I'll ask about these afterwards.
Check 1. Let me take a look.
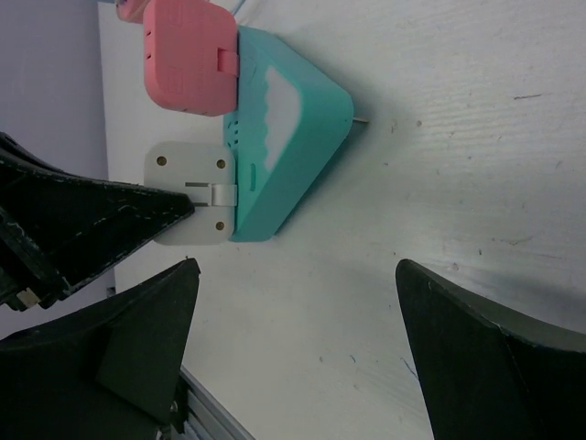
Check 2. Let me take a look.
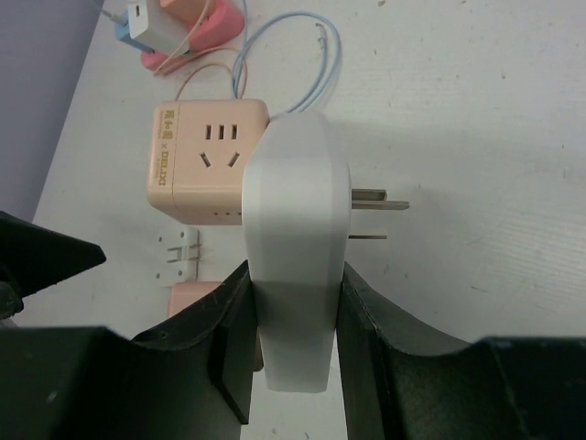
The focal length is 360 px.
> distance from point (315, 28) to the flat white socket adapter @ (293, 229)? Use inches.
about 12.3 in
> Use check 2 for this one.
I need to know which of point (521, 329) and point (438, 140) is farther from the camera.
point (438, 140)
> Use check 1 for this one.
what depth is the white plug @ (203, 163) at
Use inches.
about 8.8 in
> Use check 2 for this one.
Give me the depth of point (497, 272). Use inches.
about 8.9 in
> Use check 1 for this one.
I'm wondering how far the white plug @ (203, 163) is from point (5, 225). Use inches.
about 4.1 in
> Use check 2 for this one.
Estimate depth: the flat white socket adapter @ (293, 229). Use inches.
about 4.1 in
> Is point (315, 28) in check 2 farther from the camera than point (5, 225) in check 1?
yes
